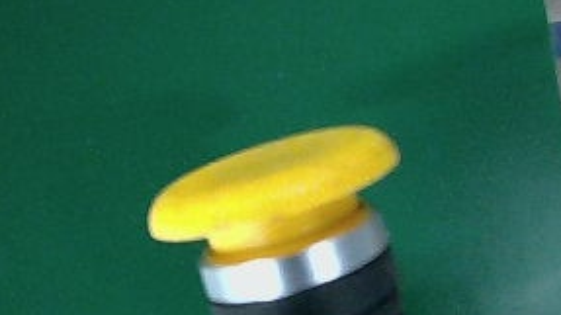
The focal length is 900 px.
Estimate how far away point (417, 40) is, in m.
0.181
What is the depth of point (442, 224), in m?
0.181
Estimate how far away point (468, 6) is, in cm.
18.1
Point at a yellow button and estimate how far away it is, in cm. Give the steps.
Location: (278, 196)
Endpoints: (158, 238), (397, 158)
Apparent size = √((397 − 158)² + (238 − 158)²) = 252 px
True size ≈ 4.1 cm
Depth = focal length × true size ÷ apparent size = 900 × 4.1 ÷ 252 = 14.6 cm
